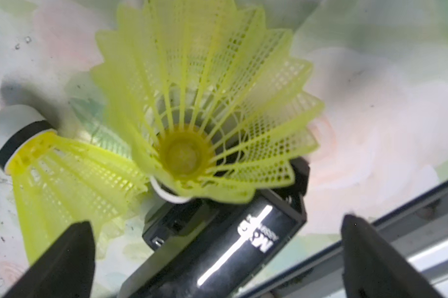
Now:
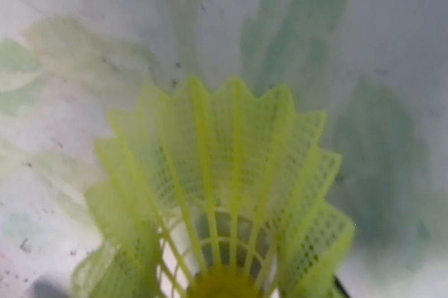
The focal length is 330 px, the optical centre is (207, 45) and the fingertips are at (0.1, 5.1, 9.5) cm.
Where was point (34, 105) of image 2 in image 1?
out of view
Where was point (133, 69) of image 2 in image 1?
out of view
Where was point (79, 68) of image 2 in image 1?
out of view
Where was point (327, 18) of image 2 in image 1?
out of view
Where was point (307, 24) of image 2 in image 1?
out of view
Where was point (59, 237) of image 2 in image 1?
[3, 35]
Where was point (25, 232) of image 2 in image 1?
out of view
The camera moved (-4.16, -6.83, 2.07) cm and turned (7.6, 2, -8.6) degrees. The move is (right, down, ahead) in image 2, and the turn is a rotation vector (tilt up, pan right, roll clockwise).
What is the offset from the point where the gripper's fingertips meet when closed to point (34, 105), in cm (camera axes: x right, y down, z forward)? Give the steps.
In image 1: out of view, so can't triangulate
Depth ≈ 11.1 cm
Right of the camera = (x - centre x) × depth / focal length = (34 - 207) × 11.1 / 330 = -5.8 cm
Down from the camera = (y - centre y) × depth / focal length = (105 - 45) × 11.1 / 330 = 2.0 cm
From the fingertips = (right, down, depth) - fingertips = (-5.8, 2.0, 11.1) - (0.1, 5.1, 9.5) = (-5.9, -3.1, 1.6) cm
Between the fingers? no
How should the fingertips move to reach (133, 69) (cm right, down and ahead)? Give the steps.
In image 1: out of view, so can't triangulate
Depth ≈ 9.6 cm
Right of the camera = (x - centre x) × depth / focal length = (133 - 207) × 9.6 / 330 = -2.2 cm
Down from the camera = (y - centre y) × depth / focal length = (69 - 45) × 9.6 / 330 = 0.7 cm
From the fingertips = (right, down, depth) - fingertips = (-2.2, 0.7, 9.6) - (0.1, 5.1, 9.5) = (-2.3, -4.4, 0.1) cm
Between the fingers? no
